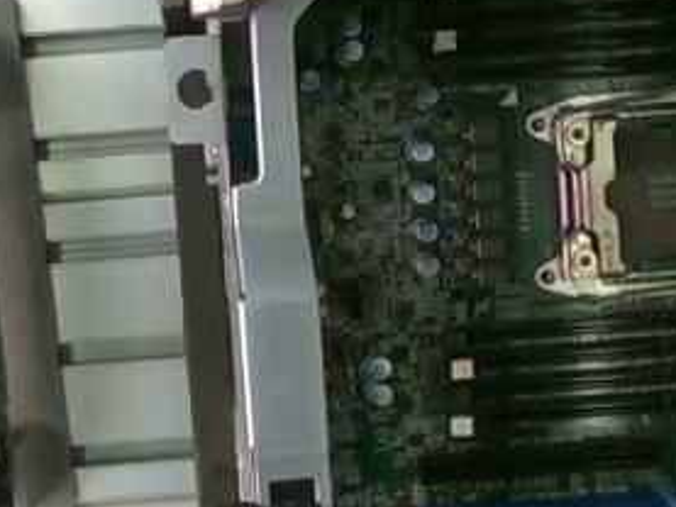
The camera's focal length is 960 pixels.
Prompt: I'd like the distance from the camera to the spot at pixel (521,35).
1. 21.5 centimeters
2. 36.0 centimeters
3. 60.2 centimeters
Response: 2

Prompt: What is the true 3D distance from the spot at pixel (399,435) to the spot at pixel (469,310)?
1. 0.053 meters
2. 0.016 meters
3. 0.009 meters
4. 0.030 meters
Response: 1

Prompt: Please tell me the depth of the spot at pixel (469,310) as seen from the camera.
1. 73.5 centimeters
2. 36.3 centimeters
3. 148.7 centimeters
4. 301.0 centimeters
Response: 2

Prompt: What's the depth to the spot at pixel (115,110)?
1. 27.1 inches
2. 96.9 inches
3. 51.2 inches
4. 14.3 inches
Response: 4

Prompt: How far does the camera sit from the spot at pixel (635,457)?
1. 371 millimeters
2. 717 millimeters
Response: 1

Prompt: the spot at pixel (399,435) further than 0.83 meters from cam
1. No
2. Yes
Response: 1

